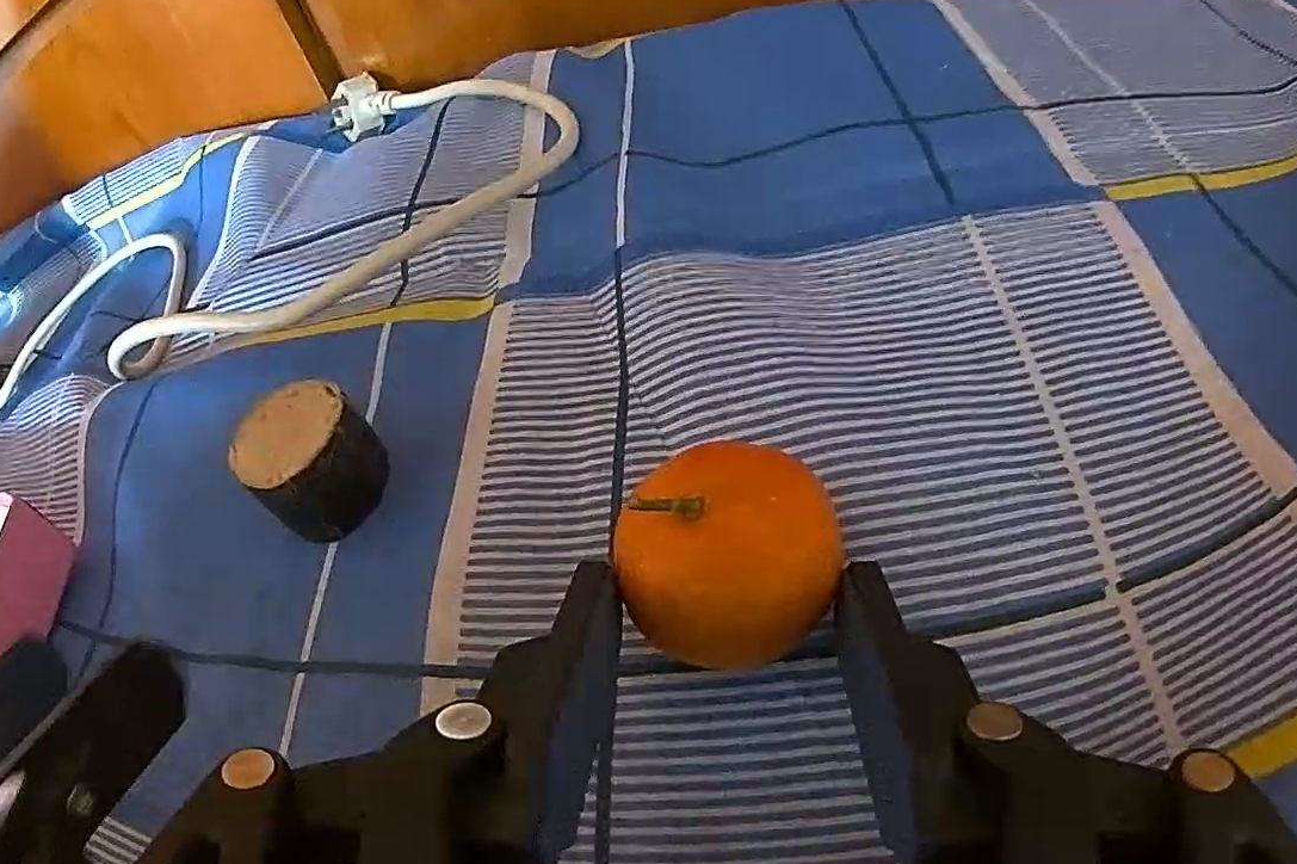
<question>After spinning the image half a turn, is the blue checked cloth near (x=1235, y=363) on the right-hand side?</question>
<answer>no</answer>
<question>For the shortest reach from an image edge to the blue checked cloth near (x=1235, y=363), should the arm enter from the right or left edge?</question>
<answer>right</answer>
